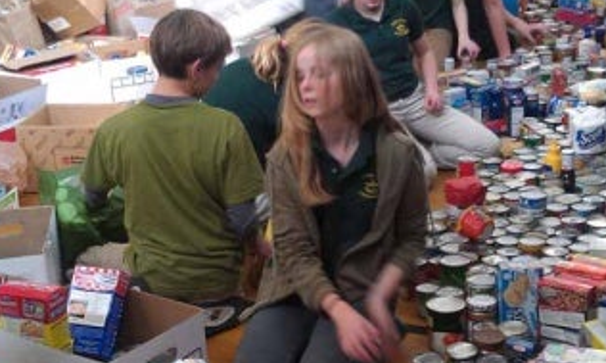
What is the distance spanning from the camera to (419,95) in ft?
15.2

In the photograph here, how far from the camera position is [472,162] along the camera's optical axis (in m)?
4.18

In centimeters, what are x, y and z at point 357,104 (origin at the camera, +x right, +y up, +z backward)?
(15, 21, -293)

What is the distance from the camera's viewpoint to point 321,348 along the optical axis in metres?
3.01

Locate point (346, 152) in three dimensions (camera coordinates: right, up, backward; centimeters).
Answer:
(12, 8, -300)

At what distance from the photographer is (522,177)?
4.15 metres

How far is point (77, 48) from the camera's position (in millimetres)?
5620

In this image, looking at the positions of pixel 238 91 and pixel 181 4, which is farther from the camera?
pixel 181 4

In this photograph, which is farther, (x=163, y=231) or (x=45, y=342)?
(x=163, y=231)

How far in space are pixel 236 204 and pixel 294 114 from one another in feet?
1.49

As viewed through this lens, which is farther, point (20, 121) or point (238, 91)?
point (20, 121)

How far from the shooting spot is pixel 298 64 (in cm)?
290

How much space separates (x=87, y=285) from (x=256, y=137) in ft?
3.64

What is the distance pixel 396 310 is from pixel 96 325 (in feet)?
3.58

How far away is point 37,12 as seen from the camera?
21.2ft

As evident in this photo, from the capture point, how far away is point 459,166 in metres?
4.22

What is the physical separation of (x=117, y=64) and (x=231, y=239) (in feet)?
6.35

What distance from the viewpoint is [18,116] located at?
4761 millimetres

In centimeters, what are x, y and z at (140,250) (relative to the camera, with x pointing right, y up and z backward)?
(-50, -21, -339)

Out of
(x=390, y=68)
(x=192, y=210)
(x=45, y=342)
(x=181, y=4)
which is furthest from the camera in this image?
(x=181, y=4)

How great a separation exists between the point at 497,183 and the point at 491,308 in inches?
47.2

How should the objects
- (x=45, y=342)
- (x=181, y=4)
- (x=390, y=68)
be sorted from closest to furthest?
1. (x=45, y=342)
2. (x=390, y=68)
3. (x=181, y=4)

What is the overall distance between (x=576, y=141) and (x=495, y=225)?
0.65m
